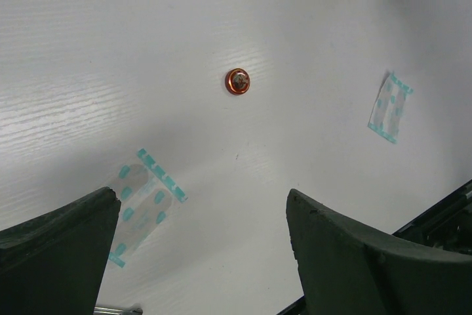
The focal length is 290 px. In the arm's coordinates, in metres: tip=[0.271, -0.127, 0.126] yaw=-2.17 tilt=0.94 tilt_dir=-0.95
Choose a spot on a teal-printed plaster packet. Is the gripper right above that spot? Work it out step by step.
Teal-printed plaster packet: at (388, 109)
Going straight down, the gripper lands at: (149, 175)
Offset right in the image: about 0.338 m
Offset up in the image: about 0.082 m
Image right, in the arm's axes = (cos(yaw), sin(yaw)) = (cos(-2.17), sin(-2.17)) = (-0.564, -0.826)
Image up, in the arm's axes = (-sin(yaw), cos(yaw)) = (0.826, -0.564)
Move = offset right * image right + offset up * image up = 0.338 * (-0.564, -0.826) + 0.082 * (0.826, -0.564) = (-0.123, -0.325) m
Target = tip + move = (0.271, -0.127) + (-0.123, -0.325) = (0.148, -0.452) m
Length of the move = sqrt((-0.123)^2 + (-0.325)^2) = 0.347 m
Lined up (within 0.02 m)? 0.347 >= 0.02, so no
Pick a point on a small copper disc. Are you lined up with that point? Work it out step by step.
Small copper disc: at (237, 79)
Going straight down, the gripper lands at: (149, 175)
Offset right in the image: about 0.086 m
Offset up in the image: about 0.094 m
Image right, in the arm's axes = (cos(yaw), sin(yaw)) = (cos(-2.17), sin(-2.17)) = (-0.564, -0.826)
Image up, in the arm's axes = (-sin(yaw), cos(yaw)) = (0.826, -0.564)
Move = offset right * image right + offset up * image up = 0.086 * (-0.564, -0.826) + 0.094 * (0.826, -0.564) = (0.029, -0.124) m
Target = tip + move = (0.271, -0.127) + (0.029, -0.124) = (0.300, -0.251) m
Length of the move = sqrt(0.029^2 + (-0.124)^2) = 0.127 m
Lined up (within 0.02 m)? 0.127 >= 0.02, so no
